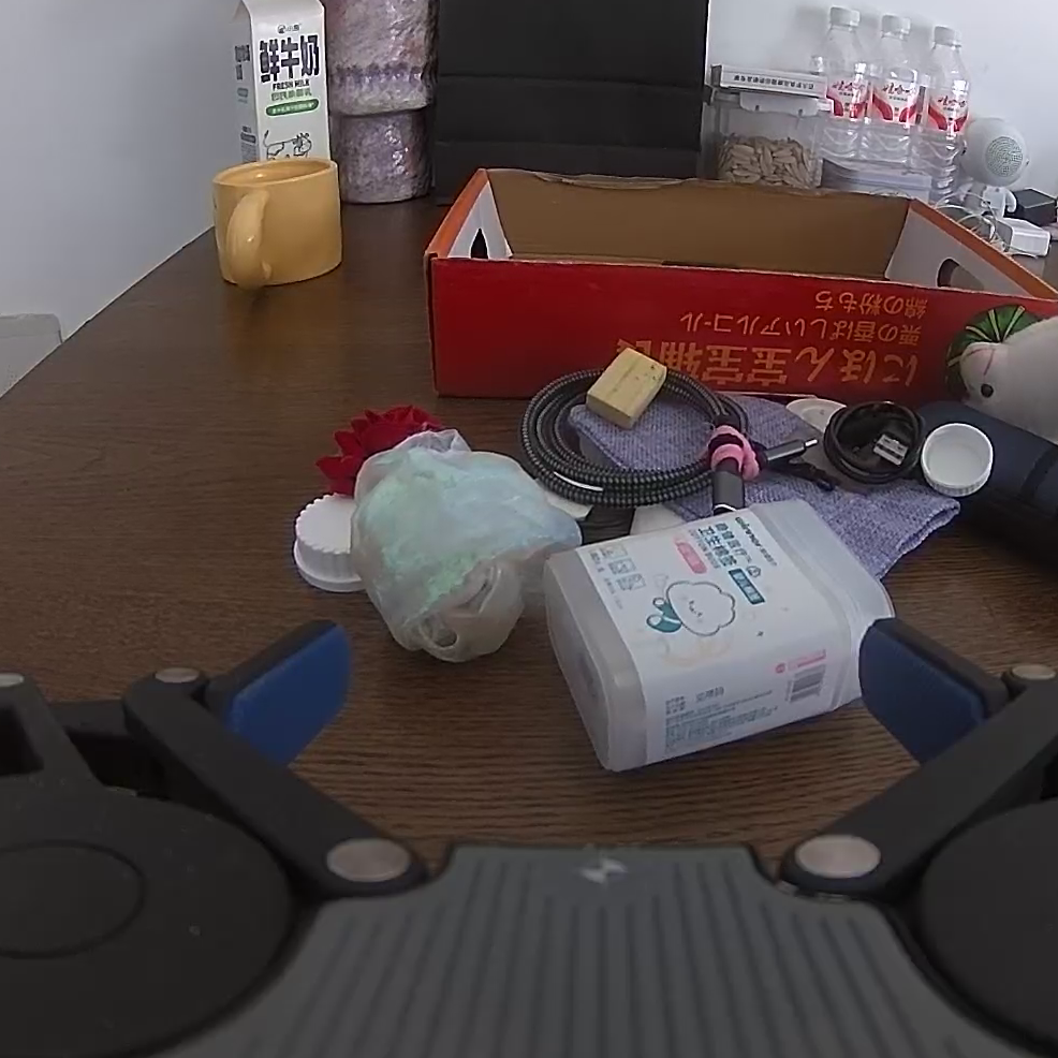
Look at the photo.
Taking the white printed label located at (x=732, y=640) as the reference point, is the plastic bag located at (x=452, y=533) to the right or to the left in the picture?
left

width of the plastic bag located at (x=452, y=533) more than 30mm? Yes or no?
yes

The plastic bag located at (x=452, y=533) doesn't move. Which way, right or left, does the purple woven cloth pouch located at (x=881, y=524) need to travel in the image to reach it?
left

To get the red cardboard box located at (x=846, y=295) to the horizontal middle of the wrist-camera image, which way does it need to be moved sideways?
left

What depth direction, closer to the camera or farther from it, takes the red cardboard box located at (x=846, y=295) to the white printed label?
closer

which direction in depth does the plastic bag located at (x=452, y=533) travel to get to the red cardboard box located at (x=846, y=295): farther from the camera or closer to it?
farther

